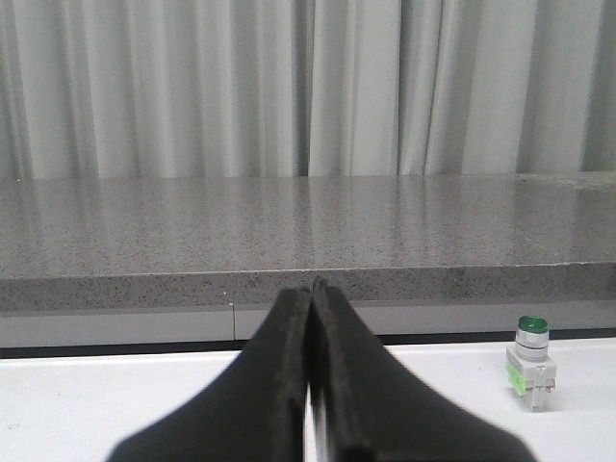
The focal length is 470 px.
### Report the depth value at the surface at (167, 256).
573mm

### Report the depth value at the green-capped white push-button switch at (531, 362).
422mm

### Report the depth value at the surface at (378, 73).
1081mm

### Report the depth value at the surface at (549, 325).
546mm

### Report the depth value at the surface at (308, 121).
1117mm

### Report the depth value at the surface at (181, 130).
1107mm

